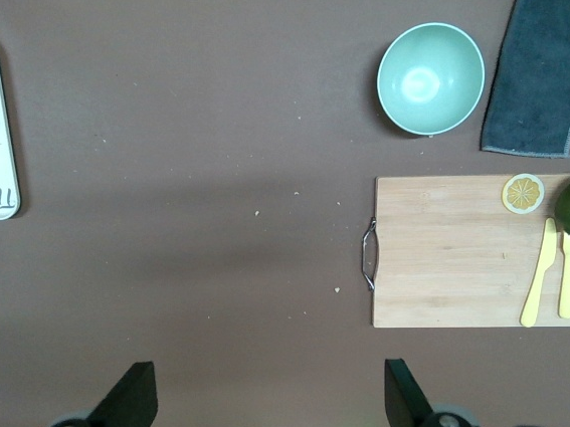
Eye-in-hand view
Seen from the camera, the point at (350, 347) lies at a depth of 62.3 centimeters.
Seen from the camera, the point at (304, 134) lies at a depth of 55.8 centimeters.
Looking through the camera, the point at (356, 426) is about 65.1 centimeters away.
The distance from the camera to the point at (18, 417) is 69.3 centimeters.
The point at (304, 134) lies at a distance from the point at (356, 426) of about 49.8 centimeters.
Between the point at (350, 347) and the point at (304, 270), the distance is 15.1 centimeters.
